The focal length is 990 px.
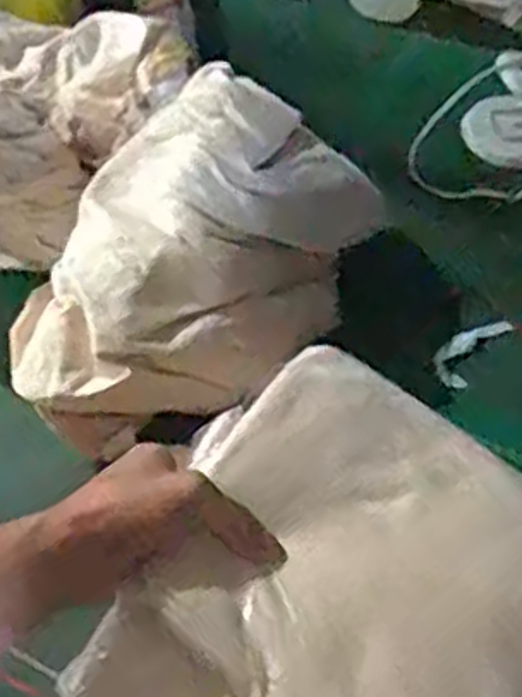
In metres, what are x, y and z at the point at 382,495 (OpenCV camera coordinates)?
(0.069, 0.083, 0.565)

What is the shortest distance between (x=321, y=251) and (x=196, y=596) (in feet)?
0.943

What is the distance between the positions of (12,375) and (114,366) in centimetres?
6.7

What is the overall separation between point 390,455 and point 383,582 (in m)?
0.076

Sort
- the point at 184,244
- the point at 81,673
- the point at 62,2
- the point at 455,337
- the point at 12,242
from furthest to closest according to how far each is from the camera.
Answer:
the point at 62,2 → the point at 455,337 → the point at 12,242 → the point at 184,244 → the point at 81,673

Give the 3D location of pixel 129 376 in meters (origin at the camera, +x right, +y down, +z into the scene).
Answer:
(-0.083, 0.018, 0.622)

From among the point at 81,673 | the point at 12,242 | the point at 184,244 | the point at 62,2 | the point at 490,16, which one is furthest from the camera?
the point at 490,16

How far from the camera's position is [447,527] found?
21.99 inches

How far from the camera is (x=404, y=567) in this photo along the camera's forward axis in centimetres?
54.6

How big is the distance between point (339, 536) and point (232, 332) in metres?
0.162

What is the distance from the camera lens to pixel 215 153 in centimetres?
66.2

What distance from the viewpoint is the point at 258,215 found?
659 mm

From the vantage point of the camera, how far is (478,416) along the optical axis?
2.396 feet

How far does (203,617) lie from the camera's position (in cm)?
51.6

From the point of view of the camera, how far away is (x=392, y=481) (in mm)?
570

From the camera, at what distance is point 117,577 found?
0.502 meters

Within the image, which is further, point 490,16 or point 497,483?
point 490,16

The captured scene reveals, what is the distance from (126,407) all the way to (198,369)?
0.053 meters

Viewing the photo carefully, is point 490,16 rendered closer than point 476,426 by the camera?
No

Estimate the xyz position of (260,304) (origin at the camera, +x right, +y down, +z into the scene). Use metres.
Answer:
(-0.001, -0.028, 0.660)

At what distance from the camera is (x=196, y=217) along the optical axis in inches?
25.00

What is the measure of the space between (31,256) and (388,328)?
269mm

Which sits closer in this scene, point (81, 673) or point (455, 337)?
point (81, 673)
